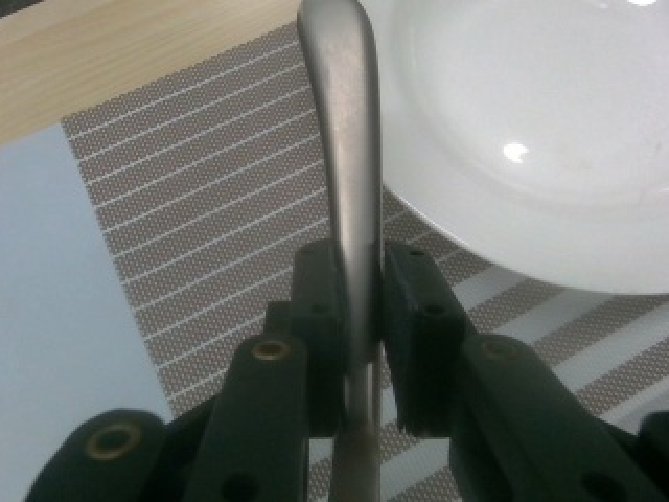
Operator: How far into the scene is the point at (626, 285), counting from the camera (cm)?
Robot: 15.2 centimetres
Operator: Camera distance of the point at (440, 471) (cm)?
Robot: 16.7 centimetres
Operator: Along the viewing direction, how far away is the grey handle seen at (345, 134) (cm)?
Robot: 9.2 centimetres
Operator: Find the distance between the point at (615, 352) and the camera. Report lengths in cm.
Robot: 17.9 centimetres
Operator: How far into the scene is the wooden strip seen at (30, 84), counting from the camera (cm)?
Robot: 23.1 centimetres
